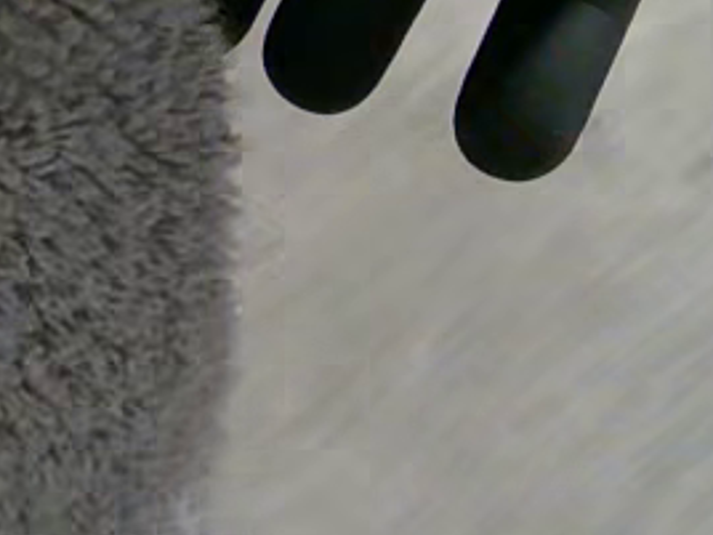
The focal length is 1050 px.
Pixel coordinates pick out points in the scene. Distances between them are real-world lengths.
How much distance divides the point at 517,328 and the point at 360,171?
11.1cm

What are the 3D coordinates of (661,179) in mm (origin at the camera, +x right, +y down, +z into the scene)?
(153, -47, 563)

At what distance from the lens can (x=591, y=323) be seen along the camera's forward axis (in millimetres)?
554

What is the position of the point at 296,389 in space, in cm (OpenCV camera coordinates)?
(-3.2, 6.0, 53.9)

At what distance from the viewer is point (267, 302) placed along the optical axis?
0.54 m

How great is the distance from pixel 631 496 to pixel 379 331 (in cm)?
14.3

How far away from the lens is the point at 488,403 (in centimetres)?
54.6

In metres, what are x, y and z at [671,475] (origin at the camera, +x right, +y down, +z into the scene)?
(0.149, 0.098, 0.550)

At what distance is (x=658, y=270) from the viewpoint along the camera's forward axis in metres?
0.56

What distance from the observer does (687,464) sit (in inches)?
21.67

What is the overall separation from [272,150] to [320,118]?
3.0 cm

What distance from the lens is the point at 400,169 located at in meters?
0.55

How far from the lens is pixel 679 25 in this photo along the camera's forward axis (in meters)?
0.57

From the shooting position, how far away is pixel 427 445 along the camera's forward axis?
542 mm

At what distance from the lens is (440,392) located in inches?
21.44
